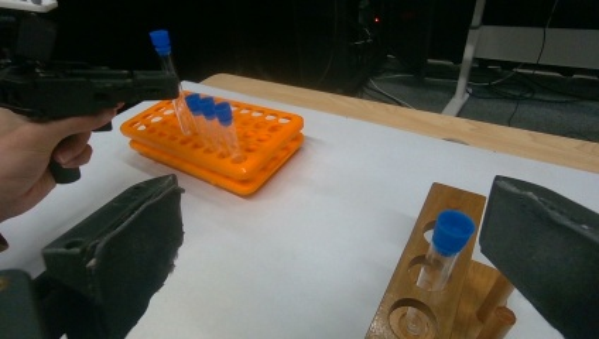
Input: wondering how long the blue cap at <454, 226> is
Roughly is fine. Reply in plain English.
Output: around 2 cm
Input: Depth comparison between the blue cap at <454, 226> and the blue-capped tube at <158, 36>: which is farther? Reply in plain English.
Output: the blue-capped tube
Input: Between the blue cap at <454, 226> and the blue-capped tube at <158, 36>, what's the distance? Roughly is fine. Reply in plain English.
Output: It comes to 29 cm.
